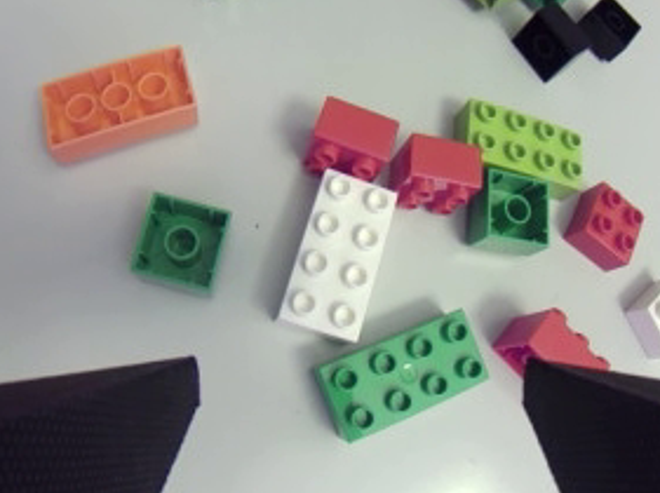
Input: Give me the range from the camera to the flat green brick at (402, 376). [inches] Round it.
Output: 8 in
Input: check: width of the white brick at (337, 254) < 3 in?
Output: Yes
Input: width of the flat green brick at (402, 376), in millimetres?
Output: 31 mm
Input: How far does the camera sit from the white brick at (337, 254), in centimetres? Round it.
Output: 20 cm
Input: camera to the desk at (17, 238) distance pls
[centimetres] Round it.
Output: 19 cm
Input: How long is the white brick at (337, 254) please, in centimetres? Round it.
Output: 6 cm
